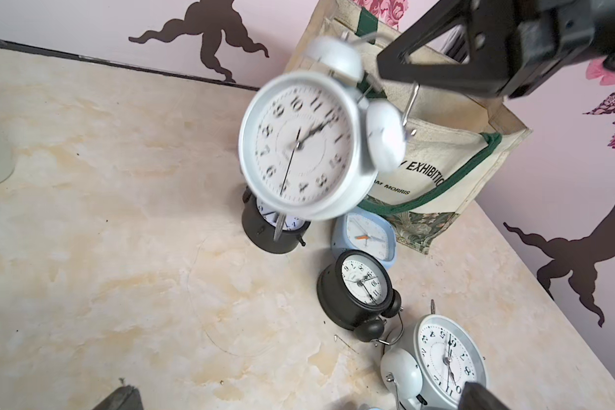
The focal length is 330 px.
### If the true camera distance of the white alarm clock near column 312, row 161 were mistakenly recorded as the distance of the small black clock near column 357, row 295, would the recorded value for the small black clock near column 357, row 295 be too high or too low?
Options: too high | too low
too low

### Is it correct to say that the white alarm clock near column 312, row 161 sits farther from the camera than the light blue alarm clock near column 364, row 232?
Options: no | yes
no

